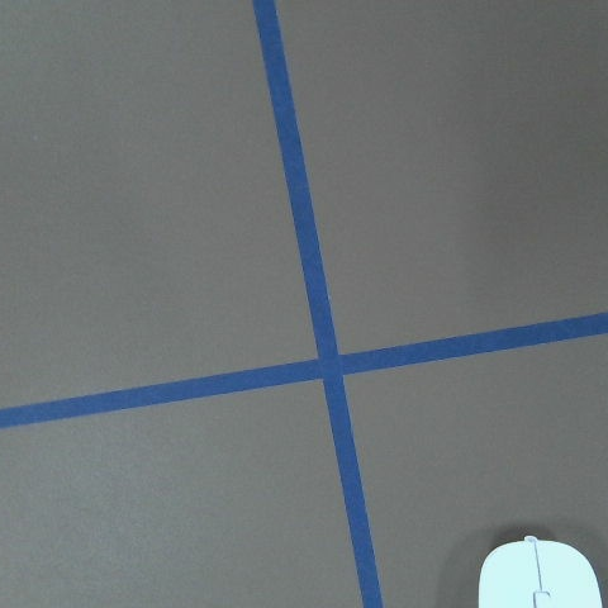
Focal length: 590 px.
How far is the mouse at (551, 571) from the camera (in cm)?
27.9
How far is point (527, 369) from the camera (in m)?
0.290
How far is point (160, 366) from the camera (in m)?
0.298
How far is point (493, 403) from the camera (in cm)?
29.3
